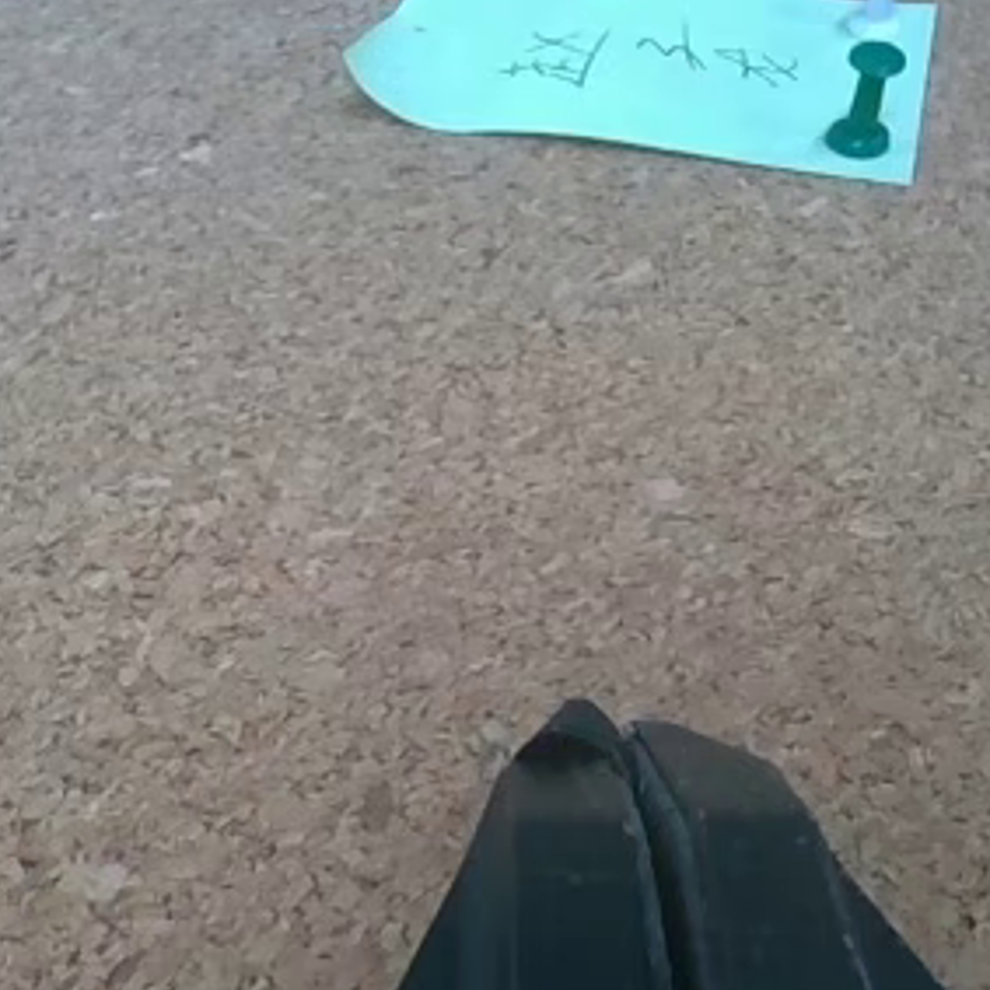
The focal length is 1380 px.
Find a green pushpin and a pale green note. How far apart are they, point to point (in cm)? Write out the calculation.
Green pushpin: at (879, 61), depth ~ 16.2 cm
Pale green note: at (638, 47), depth ~ 18.6 cm
Gap in the image plane ~ 2.9 cm
Depth gap = 18.6 - 16.2 = 2.4 cm
Total distance = sqrt(gap in the image plane**2 + depth gap**2) = sqrt(2.9**2 + 2.4**2) = 3.8 cm
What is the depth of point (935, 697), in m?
0.113
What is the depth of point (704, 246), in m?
0.157
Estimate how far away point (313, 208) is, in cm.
16.5
